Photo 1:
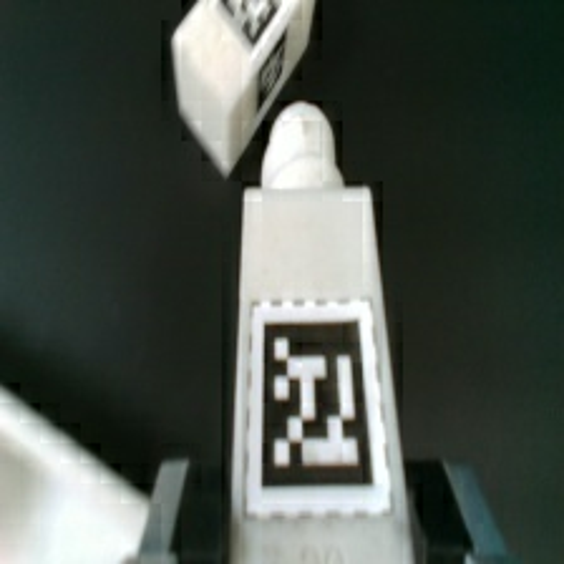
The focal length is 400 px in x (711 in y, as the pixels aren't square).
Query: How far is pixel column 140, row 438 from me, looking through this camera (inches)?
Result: Approximately 6.2 inches.
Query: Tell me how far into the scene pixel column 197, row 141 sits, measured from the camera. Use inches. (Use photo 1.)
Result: Approximately 7.5 inches.
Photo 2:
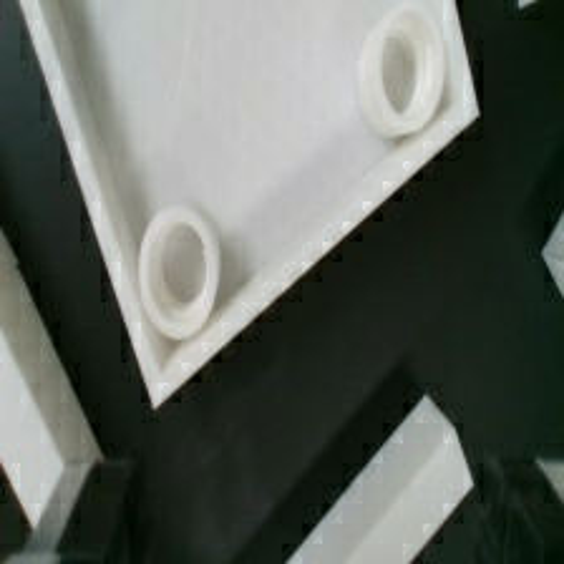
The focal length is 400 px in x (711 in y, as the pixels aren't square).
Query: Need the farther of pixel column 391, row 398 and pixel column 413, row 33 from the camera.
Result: Pixel column 391, row 398.
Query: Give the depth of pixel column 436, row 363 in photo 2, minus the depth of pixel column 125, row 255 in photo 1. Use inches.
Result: 1.9 inches.
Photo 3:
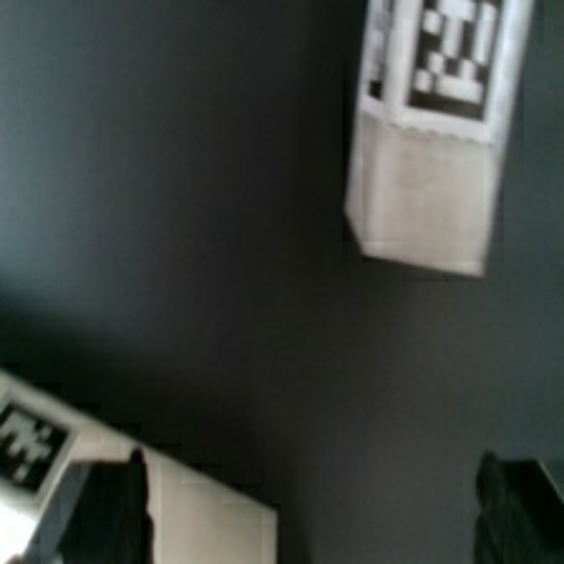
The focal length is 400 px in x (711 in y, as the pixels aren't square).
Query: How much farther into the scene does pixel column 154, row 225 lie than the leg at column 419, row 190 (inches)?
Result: Approximately 1.2 inches.
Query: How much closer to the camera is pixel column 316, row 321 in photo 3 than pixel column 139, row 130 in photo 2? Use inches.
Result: 2.2 inches.
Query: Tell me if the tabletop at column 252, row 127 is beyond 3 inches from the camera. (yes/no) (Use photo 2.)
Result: Yes.
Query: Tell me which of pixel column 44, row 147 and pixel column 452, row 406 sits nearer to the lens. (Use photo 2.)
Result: Pixel column 44, row 147.
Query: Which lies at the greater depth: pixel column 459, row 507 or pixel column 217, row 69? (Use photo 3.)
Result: Pixel column 459, row 507.
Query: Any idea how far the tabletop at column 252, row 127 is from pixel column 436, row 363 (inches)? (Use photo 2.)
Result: Approximately 4.9 inches.
